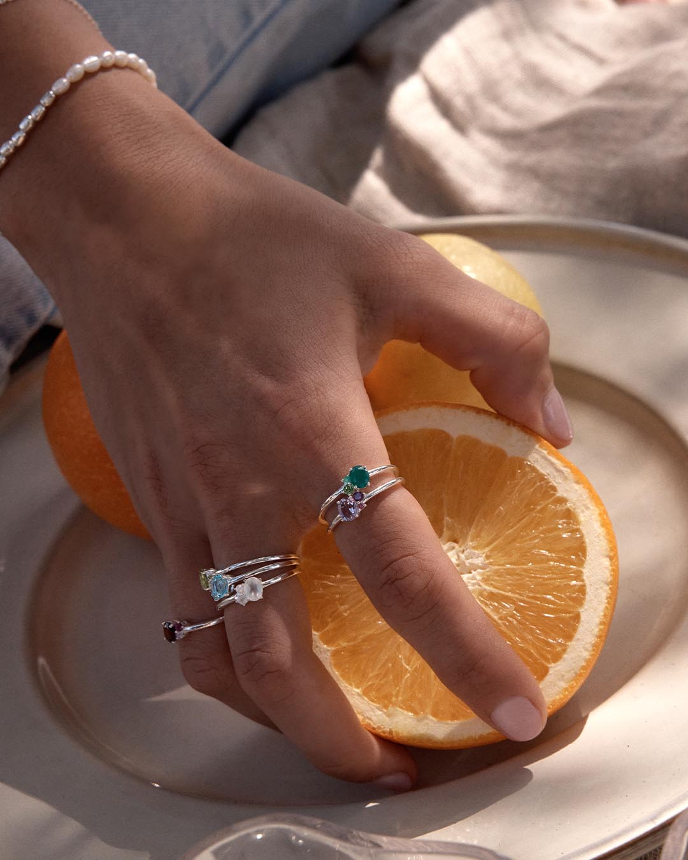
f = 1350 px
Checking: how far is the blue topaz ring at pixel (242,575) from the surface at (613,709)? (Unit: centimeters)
8.7 cm.
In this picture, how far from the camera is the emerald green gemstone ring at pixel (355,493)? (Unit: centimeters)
28.4 cm.
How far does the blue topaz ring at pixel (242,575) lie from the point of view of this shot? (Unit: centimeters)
29.0 cm.
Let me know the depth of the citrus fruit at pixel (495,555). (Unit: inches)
12.0 in.
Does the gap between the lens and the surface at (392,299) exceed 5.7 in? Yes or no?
Yes.
